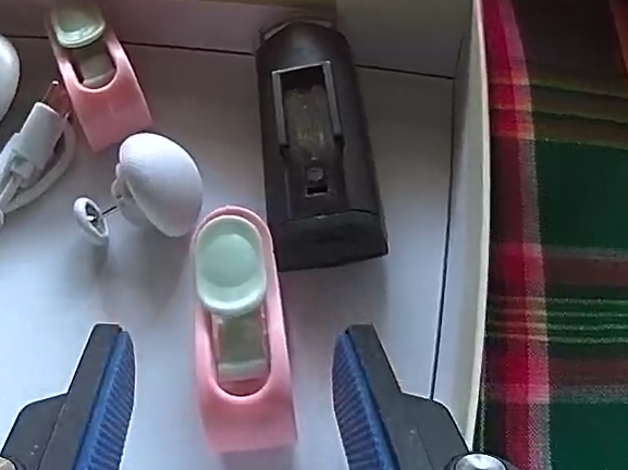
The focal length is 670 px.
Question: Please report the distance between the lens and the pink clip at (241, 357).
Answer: 12 cm.

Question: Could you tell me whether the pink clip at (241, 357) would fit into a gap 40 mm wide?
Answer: Yes.

